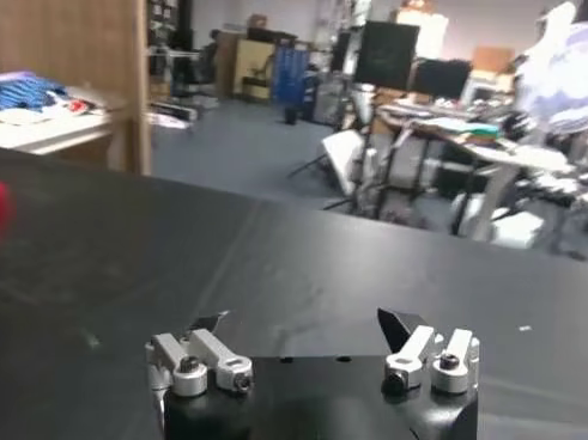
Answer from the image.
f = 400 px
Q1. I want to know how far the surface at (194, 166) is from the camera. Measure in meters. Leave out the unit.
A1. 3.359

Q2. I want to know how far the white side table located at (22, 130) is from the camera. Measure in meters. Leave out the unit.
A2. 0.852

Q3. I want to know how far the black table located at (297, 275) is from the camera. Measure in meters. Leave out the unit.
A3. 0.469

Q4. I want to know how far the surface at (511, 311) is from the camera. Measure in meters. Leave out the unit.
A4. 0.470

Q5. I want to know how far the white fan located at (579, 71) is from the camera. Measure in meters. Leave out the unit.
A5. 1.333

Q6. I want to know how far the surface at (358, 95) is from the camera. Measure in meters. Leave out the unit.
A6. 3.586

